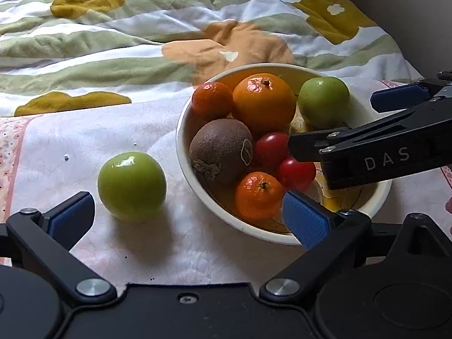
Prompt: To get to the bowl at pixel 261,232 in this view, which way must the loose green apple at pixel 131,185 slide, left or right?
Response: Right.

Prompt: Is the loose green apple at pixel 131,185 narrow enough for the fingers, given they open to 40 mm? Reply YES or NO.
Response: NO.

